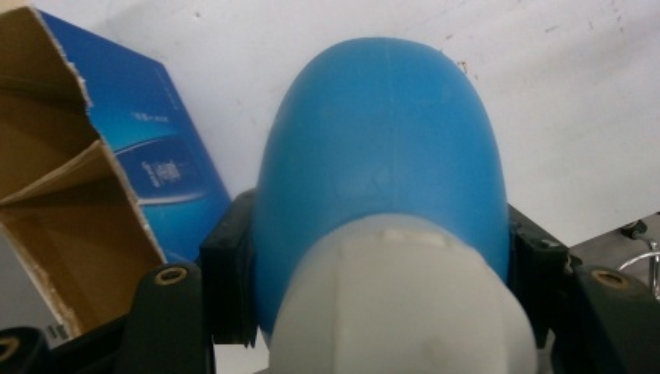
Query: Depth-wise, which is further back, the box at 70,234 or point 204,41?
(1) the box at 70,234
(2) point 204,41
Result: 2
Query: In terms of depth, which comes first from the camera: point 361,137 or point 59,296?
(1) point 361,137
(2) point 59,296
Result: 1
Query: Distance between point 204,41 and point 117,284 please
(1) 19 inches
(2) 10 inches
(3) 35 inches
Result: 2
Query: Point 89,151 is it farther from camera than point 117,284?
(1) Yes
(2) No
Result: 2
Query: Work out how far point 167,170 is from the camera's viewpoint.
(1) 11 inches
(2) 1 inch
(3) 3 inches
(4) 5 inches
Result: 1
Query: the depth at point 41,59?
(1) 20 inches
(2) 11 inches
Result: 2
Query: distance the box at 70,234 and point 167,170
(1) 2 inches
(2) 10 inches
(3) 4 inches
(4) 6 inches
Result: 3
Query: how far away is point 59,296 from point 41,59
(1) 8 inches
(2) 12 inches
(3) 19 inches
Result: 1
